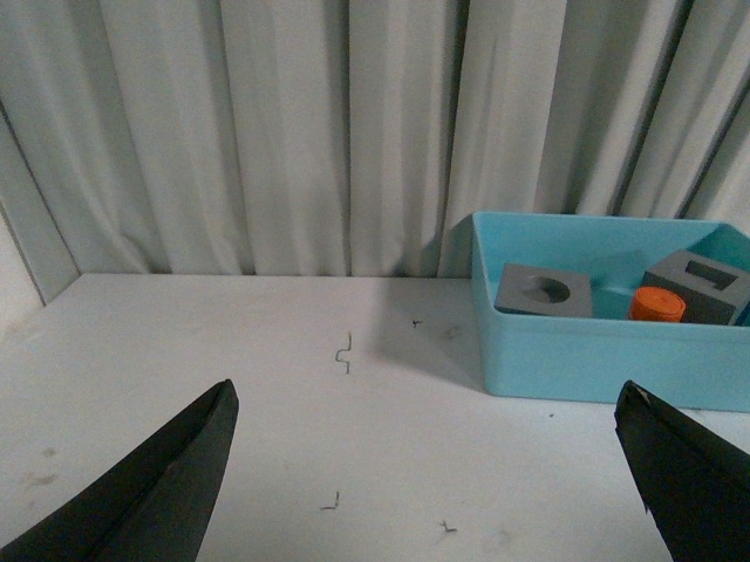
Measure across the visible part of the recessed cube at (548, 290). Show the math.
Actual size ≈ 8.9 cm
Opposite edges: (499, 287), (589, 294)
Size in pixels = √((589 − 499)² + (294 − 287)²) = 90 px
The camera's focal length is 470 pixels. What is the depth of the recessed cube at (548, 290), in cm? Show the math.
Distance from the camera = focal length × actual size ÷ size in pixels = 470 × 8.9 ÷ 90 = 46.5 cm
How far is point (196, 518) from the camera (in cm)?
8.3
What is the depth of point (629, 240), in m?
0.593
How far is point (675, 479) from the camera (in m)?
0.082
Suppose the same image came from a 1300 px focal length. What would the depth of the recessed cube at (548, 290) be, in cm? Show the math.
Distance from the camera = focal length × actual size ÷ size in pixels = 1300 × 8.9 ÷ 90 = 128.6 cm
